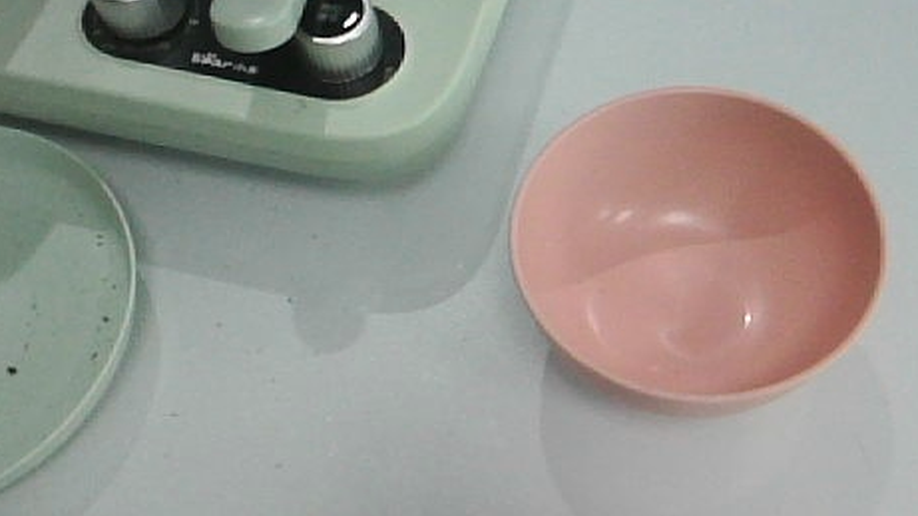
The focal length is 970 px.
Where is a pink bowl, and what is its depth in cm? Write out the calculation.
Location: (699, 236)
Edges: (534, 165), (861, 329)
Apparent size = √((861 - 534)² + (329 - 165)²) = 366 px
Real size ≈ 13.7 cm
Depth = focal length × real size / apparent size = 970 × 13.7 / 366 = 36.3 cm
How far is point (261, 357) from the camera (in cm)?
40.3
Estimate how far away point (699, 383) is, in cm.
37.9
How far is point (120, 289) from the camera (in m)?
0.411
